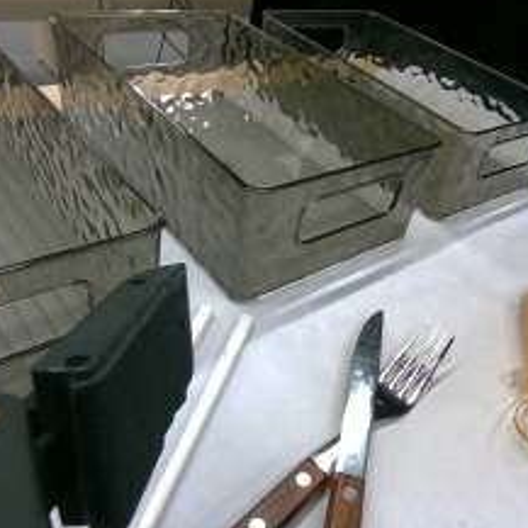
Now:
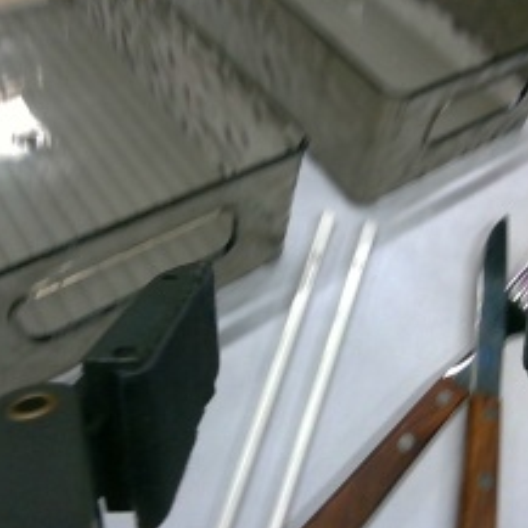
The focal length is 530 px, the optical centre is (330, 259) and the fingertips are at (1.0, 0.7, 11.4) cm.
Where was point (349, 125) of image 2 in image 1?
[223, 223]
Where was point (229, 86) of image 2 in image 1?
[106, 184]
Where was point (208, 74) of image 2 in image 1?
[89, 176]
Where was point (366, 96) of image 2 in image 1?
[234, 192]
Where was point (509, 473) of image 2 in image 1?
out of view
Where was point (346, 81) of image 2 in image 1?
[218, 181]
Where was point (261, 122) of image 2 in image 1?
[131, 212]
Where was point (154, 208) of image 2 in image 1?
[3, 269]
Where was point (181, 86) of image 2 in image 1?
[71, 192]
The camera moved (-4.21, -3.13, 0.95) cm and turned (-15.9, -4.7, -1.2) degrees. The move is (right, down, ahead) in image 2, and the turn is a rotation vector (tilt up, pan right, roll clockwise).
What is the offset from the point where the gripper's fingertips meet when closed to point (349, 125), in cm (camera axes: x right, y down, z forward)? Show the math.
Match in image 1: (223, 223)
Lens distortion: small
Corrected for the turn = (223, 223) rotated by (15.9, 4.7, 1.2) degrees = (265, 68)
Shift in x = 265 - 349 = -84 px
Pixels from centre = 265 - 330 = -65 px
Depth = (focal length × move right - pixels from centre × move ahead) / shift = (530 × (-4.21) - (-65) × 0.95) / (-84) = (-2231.3 - (-61.75)) / (-84) = -2169.55 / (-84) = 25.8 cm
Right of the camera = (x - centre x) × depth / focal length = (349 - 330) × 25.8 / 530 = 0.9 cm
Down from the camera = (y - centre y) × depth / focal length = (125 - 259) × 25.8 / 530 = -6.5 cm
From the fingertips = (right, down, depth) - fingertips = (0.9, -6.5, 25.8) - (1.0, 0.7, 11.4) = (-0.1, -7.2, 14.4) cm
Would the fingertips close on that exact spot? no
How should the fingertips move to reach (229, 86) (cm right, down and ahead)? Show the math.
Match in image 1: (106, 184)
Lens distortion: small
Corrected for the turn = (106, 184) rotated by (15.9, 4.7, 1.2) degrees = (143, 24)
Shift in x = 143 - 229 = -86 px
Pixels from centre = 143 - 330 = -187 px
Depth = (focal length × move right - pixels from centre × move ahead) / shift = (530 × (-4.21) - (-187) × 0.95) / (-86) = (-2231.3 - (-177.65)) / (-86) = -2053.65 / (-86) = 23.9 cm
Right of the camera = (x - centre x) × depth / focal length = (229 - 330) × 23.9 / 530 = -4.6 cm
Down from the camera = (y - centre y) × depth / focal length = (86 - 259) × 23.9 / 530 = -7.8 cm
From the fingertips = (right, down, depth) - fingertips = (-4.6, -7.8, 23.9) - (1.0, 0.7, 11.4) = (-5.6, -8.5, 12.5) cm
Would the fingertips close on that exact spot? no
